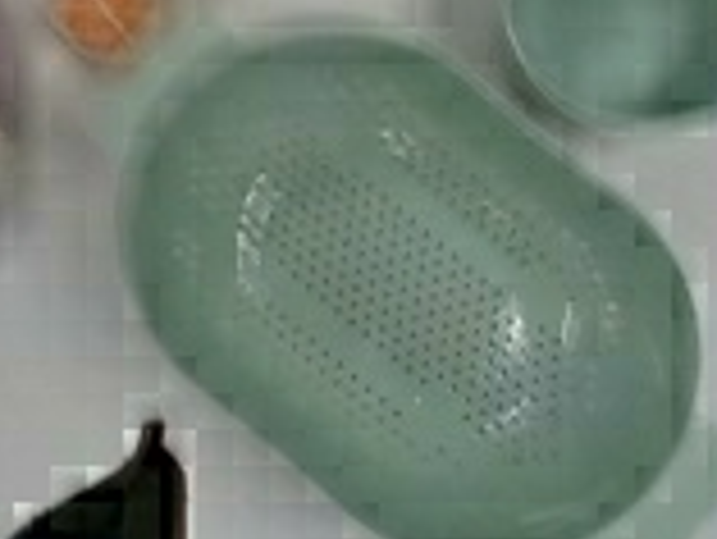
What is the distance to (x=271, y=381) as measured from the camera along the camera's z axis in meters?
0.590

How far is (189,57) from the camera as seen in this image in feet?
2.084

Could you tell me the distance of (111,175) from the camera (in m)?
0.638

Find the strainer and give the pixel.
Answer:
[413,294]

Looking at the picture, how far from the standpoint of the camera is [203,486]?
63.1cm
